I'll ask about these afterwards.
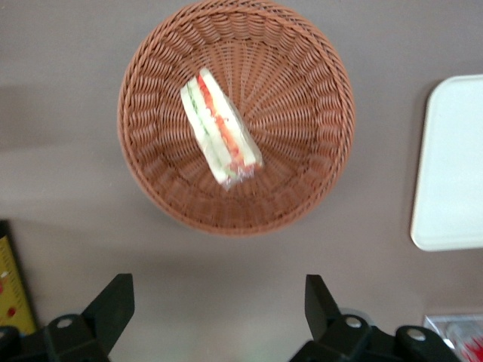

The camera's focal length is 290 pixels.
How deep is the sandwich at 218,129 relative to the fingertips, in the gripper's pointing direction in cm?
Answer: ~17.3 centimeters
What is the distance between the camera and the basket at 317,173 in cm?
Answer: ~39.9 centimeters
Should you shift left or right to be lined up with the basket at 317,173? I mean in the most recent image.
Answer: Right
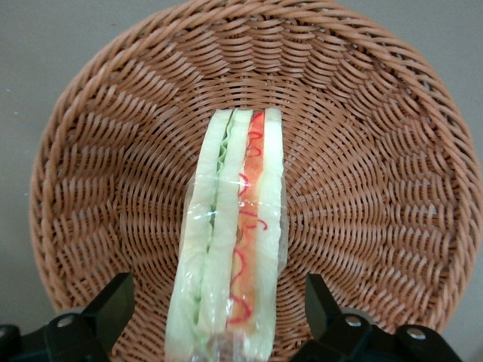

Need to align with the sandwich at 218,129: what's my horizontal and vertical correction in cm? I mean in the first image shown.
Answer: 1.4 centimeters left, 8.6 centimeters up
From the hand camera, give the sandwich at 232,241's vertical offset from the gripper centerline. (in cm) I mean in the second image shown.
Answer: 2.8 centimeters up
